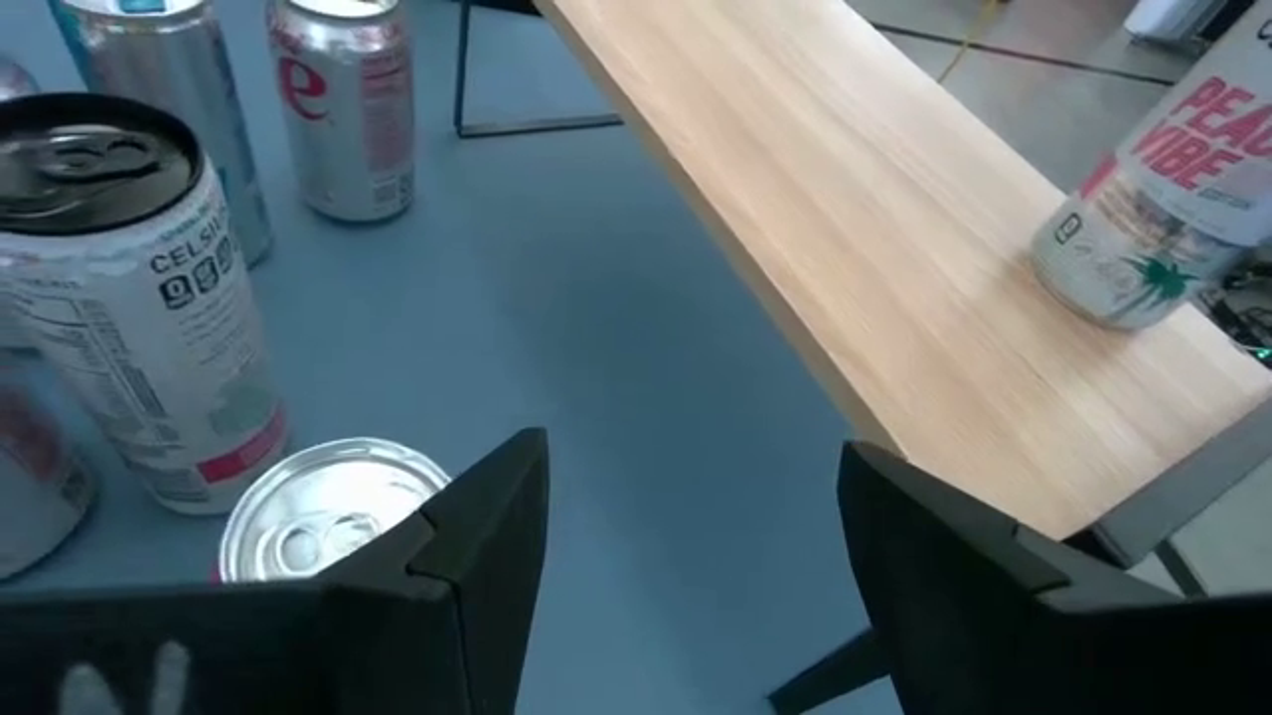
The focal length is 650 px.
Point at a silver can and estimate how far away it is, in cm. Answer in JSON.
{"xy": [338, 38], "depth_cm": 29.5}
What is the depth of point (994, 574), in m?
0.067
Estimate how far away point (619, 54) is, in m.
0.283
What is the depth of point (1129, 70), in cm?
375.4
